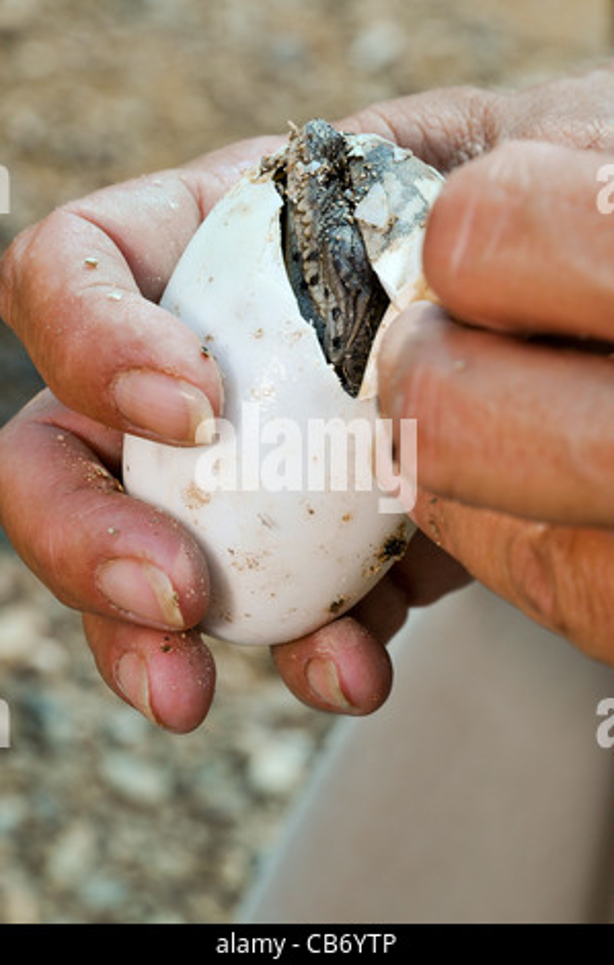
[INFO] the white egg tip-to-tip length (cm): 7.4
